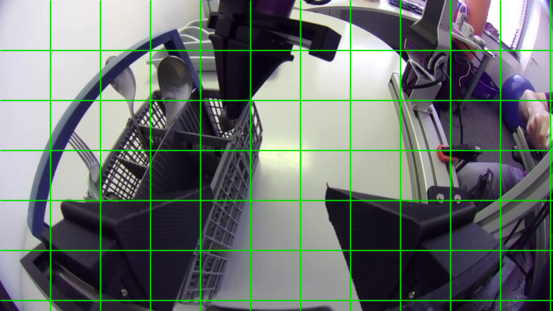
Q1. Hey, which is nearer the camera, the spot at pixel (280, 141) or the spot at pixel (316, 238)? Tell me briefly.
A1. The spot at pixel (316, 238), I think.

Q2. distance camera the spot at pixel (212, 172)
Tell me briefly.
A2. Somewhere near 258 mm.

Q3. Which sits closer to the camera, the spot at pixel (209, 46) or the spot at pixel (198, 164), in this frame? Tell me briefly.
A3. The spot at pixel (198, 164) is closer.

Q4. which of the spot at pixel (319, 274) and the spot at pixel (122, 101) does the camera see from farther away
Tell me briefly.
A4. The spot at pixel (122, 101), I'd say.

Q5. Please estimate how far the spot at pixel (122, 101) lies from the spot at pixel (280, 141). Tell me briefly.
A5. Close to 451 mm.

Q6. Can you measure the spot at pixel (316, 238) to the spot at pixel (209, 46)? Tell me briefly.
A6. I get 501 mm.

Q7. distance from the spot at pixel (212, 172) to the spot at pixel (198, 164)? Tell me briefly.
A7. About 21 mm apart.

